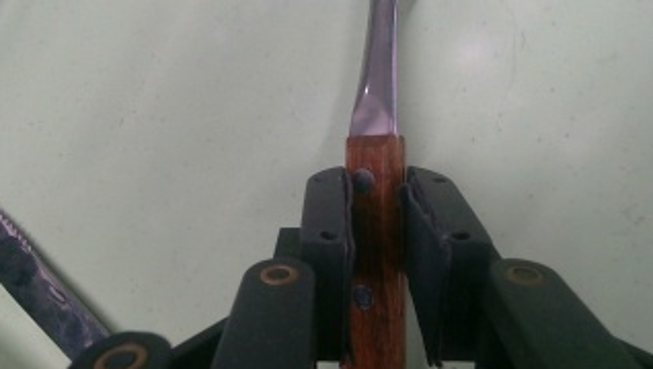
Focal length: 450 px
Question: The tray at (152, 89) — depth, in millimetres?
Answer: about 134 millimetres

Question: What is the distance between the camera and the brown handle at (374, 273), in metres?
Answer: about 0.092 metres

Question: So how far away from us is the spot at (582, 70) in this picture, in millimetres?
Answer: about 109 millimetres

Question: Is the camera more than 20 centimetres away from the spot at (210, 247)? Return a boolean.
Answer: false

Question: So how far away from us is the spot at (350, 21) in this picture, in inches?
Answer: about 4.8 inches

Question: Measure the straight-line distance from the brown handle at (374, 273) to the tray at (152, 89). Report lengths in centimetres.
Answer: about 8.8 centimetres

